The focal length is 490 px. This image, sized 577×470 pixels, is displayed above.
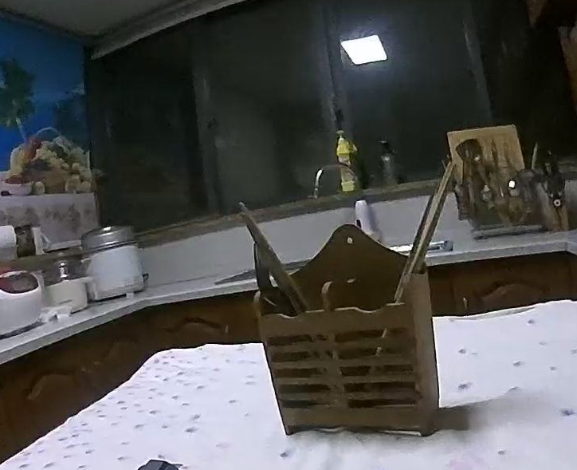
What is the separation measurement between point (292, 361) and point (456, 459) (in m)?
0.174

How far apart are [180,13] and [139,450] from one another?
8.086 feet

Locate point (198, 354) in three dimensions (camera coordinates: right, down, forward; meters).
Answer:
(-0.156, 0.196, 0.806)

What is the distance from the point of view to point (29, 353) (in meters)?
1.190

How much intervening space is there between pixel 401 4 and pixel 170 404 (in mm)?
2137

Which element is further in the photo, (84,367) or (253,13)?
(253,13)

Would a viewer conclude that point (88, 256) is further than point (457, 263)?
Yes

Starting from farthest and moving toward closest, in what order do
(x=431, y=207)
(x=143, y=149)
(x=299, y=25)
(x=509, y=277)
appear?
(x=143, y=149), (x=299, y=25), (x=509, y=277), (x=431, y=207)

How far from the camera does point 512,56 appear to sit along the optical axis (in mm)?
1972

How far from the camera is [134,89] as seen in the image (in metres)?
2.571

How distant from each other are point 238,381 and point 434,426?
32.5 centimetres

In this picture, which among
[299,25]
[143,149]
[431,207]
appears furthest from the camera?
[143,149]

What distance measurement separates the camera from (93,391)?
1.387 meters

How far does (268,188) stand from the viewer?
2.341 m

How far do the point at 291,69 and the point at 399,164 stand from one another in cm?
72.1

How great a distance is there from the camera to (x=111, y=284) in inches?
76.60

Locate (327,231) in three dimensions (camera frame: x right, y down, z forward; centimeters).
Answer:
(16.3, -1.7, 208.2)

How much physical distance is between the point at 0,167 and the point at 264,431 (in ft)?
6.689

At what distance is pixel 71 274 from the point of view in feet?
5.744

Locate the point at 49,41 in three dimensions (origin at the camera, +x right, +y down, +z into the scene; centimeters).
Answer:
(-132.0, -107.2, 228.3)

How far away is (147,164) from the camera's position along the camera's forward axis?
255.0 centimetres

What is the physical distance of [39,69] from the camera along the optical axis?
2.215 m

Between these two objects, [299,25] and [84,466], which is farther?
[299,25]
